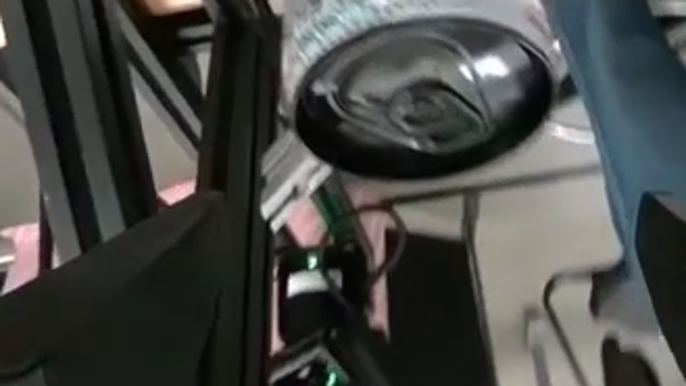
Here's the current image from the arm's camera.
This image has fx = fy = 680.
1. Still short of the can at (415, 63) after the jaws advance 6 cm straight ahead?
Nope.
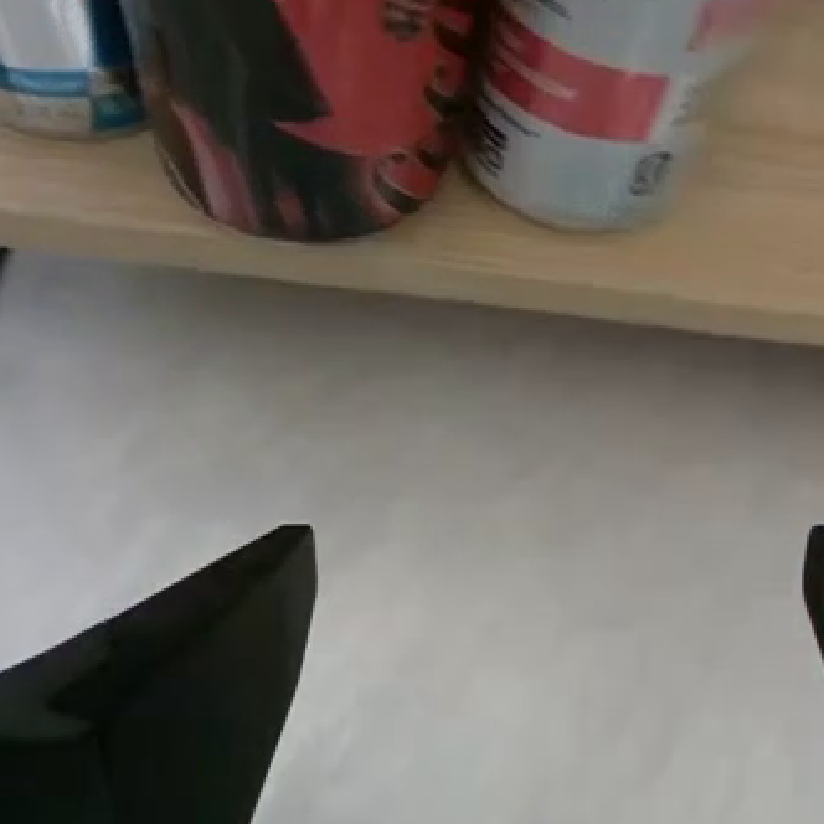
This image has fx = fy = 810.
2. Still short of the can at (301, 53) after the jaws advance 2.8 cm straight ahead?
Yep.
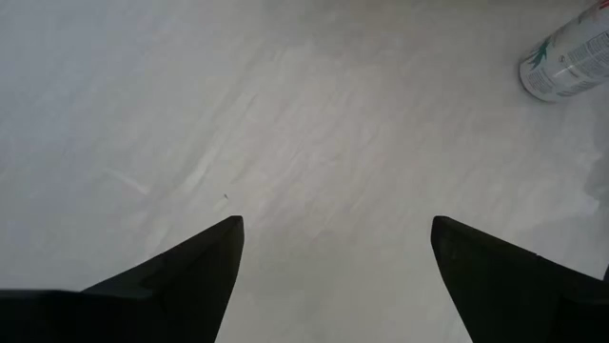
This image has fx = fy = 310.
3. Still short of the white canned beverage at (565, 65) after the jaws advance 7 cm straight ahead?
Yep.
